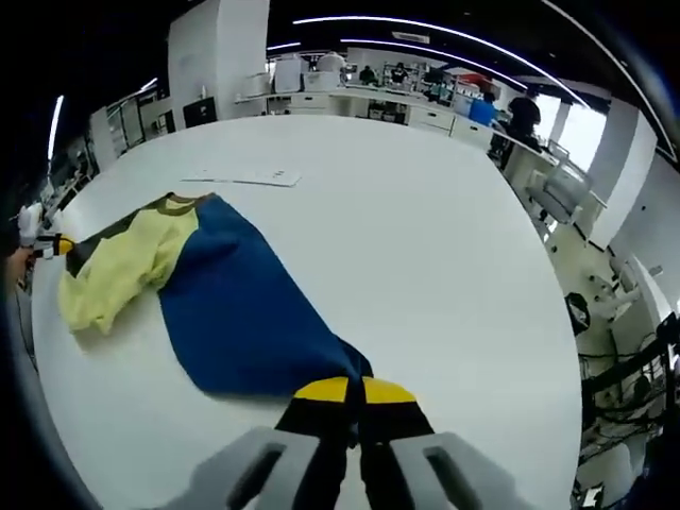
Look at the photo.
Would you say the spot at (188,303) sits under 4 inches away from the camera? no
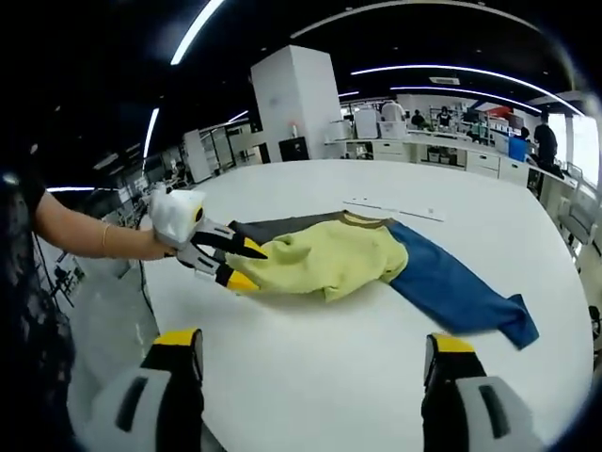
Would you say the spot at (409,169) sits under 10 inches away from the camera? no
